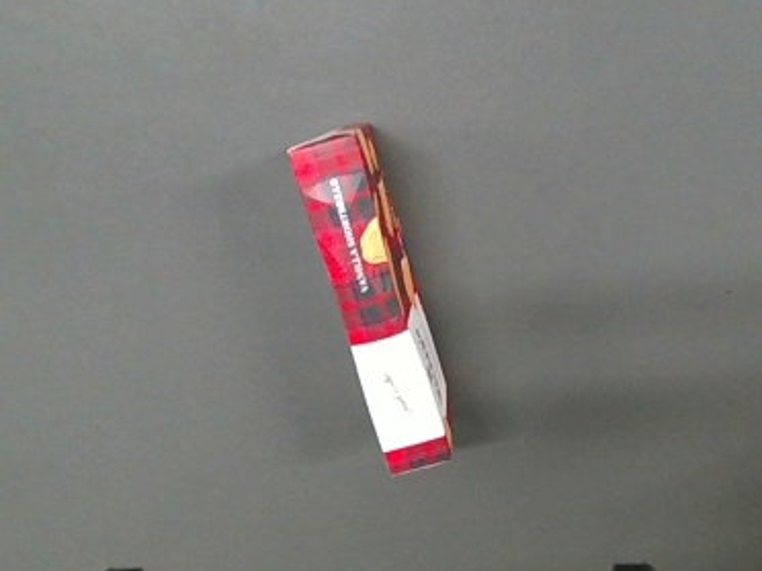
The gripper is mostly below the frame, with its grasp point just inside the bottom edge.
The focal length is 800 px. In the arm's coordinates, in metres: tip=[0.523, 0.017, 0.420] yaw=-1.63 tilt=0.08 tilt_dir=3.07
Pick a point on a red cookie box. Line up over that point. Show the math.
Red cookie box: at (371, 297)
Going straight down, the gripper lands at: (411, 246)
Error right in the picture ≈ -0.022 m
Error up in the picture ≈ -0.015 m
Picture right, in the arm's axes = (cos(yaw), sin(yaw)) = (cos(-1.63), sin(-1.63)) = (-0.059, -0.998)
Picture up, in the arm's axes = (-sin(yaw), cos(yaw)) = (0.998, -0.059)
Move = error right × picture right + error up × picture up = -0.022 × (-0.059, -0.998) + (-0.015) × (0.998, -0.059) = (-0.014, 0.023) m
Goal = tip + move = (0.523, 0.017) + (-0.014, 0.023) = (0.509, 0.040) m
Distance to move = √((-0.014)² + 0.023²) = 0.027 m
Lined up before moving (within 0.02 m)? 0.027 ≥ 0.02, so no
